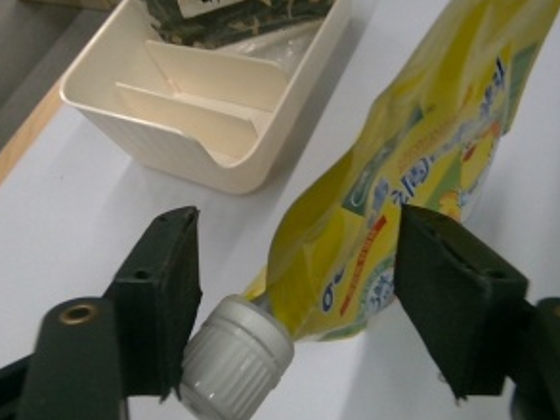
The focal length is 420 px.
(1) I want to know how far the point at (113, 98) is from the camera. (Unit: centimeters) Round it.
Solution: 32 cm.
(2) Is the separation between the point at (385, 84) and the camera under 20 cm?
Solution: No.
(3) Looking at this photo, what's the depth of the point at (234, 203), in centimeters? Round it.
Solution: 32 cm.
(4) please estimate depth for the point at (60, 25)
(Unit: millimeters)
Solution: 1584 mm.
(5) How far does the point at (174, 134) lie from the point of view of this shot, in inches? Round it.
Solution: 10 in.
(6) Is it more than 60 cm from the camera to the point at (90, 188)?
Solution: No.
